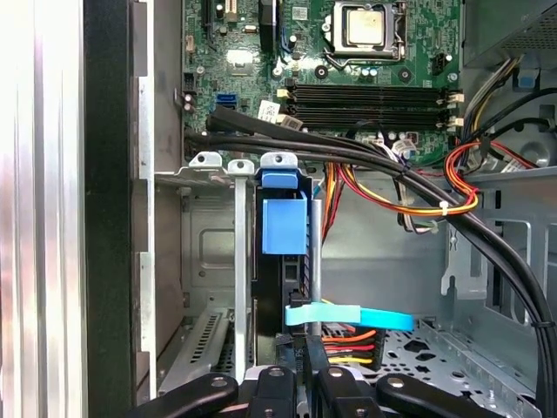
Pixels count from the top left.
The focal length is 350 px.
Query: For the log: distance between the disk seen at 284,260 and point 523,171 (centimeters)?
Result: 17.8 cm
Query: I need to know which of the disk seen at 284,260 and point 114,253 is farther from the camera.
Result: the disk seen at 284,260
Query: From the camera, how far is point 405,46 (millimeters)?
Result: 302 mm
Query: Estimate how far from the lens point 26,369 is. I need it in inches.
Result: 12.4 in
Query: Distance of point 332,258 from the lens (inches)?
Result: 12.7 in
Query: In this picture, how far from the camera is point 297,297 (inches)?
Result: 6.5 in
